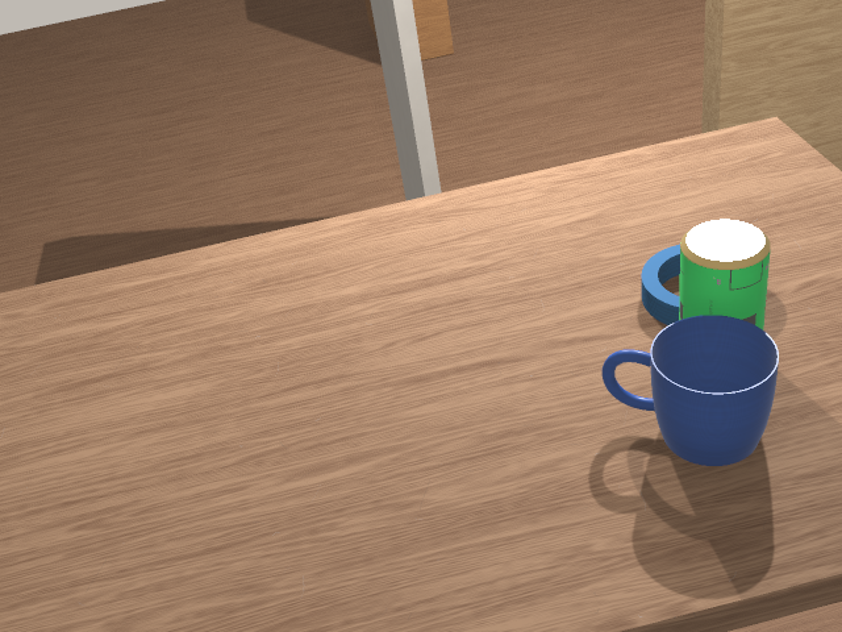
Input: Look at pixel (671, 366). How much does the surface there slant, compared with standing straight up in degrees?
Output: 5
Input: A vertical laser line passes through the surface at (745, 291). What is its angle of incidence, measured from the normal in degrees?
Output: 90
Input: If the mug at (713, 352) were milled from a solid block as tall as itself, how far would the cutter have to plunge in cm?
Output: 7.7
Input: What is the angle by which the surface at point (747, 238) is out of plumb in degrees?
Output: 90
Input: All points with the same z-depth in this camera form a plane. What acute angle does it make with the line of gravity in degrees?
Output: 37
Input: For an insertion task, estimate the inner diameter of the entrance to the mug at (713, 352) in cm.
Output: 8.7
